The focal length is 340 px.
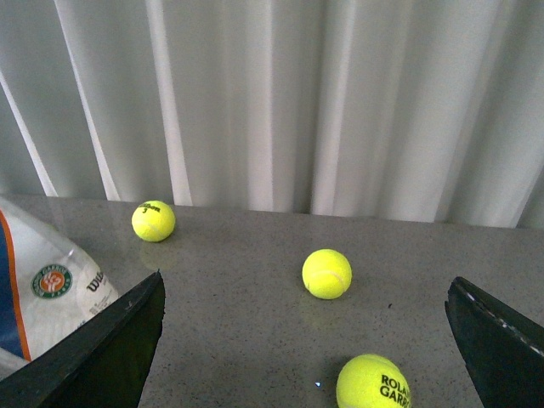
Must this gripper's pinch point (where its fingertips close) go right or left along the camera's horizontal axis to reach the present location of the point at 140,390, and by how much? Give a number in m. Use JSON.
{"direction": "left", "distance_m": 0.042}

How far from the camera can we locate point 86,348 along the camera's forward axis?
0.068 meters

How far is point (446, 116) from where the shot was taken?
1.820 ft

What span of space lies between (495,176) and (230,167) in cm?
49.5

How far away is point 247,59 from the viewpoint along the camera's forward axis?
54.7 centimetres

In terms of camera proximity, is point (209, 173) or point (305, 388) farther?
point (209, 173)

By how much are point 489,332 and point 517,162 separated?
0.638 metres

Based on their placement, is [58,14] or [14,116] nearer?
[58,14]

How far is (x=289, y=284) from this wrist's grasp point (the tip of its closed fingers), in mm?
407

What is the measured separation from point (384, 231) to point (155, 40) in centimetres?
50.5

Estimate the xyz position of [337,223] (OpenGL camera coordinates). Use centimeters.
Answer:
(12.4, -3.0, -64.4)

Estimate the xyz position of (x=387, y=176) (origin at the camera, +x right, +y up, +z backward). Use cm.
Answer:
(21.9, 6.1, -64.6)

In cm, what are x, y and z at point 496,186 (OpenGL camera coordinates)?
(41.7, 4.0, -62.4)

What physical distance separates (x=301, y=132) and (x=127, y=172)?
0.352 m

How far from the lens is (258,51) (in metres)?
0.529

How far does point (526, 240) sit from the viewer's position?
60.6cm

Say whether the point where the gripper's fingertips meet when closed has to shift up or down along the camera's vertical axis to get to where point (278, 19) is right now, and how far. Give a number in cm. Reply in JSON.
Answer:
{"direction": "up", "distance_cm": 30.2}

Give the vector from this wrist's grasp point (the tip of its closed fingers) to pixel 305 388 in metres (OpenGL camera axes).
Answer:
(0.027, -0.170, -0.258)

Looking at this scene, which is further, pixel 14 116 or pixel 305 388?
pixel 14 116

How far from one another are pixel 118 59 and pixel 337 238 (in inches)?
19.03

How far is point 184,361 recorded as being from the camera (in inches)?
15.14

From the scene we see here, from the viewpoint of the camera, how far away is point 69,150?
669 mm

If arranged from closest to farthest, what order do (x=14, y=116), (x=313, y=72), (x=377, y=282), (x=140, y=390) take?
(x=140, y=390) < (x=377, y=282) < (x=313, y=72) < (x=14, y=116)

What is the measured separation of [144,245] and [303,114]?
357 millimetres

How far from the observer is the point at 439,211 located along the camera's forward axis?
2.221 feet

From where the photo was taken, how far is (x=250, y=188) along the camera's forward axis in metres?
0.671

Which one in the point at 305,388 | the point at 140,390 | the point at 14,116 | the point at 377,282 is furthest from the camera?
the point at 14,116
